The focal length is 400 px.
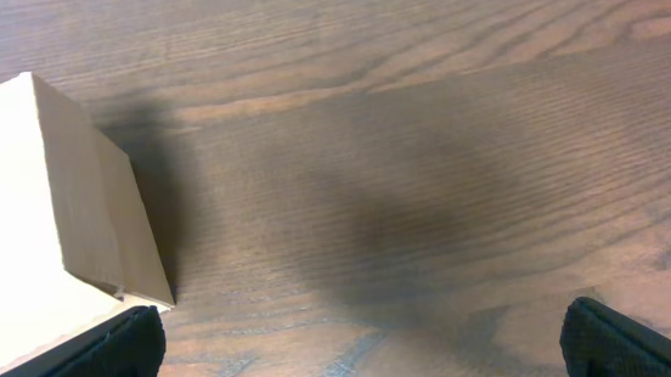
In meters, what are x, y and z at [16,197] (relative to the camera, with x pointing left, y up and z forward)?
(0.152, -0.004, 0.191)

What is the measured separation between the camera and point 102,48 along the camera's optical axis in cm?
38.0

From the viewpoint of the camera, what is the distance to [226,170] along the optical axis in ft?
1.005

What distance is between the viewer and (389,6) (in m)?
0.364

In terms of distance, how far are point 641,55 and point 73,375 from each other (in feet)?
1.329

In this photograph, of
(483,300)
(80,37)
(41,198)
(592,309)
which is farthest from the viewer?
(80,37)

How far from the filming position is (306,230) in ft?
0.913

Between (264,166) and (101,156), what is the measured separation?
10.8 cm

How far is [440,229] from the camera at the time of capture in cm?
26.8

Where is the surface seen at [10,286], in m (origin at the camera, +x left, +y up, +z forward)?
(0.139, -0.042, 0.172)

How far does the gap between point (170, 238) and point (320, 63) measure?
187 millimetres

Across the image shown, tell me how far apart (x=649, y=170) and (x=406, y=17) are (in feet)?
0.751

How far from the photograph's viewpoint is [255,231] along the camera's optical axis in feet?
0.926

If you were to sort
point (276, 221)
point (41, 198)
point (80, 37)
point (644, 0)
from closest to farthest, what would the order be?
point (41, 198), point (276, 221), point (644, 0), point (80, 37)

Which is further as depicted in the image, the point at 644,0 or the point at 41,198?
the point at 644,0

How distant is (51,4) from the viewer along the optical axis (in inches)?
16.36

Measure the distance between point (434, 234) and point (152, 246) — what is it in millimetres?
196

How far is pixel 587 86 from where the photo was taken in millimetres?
303

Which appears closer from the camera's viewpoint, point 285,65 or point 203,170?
point 203,170

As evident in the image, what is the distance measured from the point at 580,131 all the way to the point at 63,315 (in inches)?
13.70

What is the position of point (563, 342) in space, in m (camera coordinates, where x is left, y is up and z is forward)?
(-0.055, -0.037, 0.092)

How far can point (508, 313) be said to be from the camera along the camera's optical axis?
0.788ft

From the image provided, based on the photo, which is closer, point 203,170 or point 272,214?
point 272,214
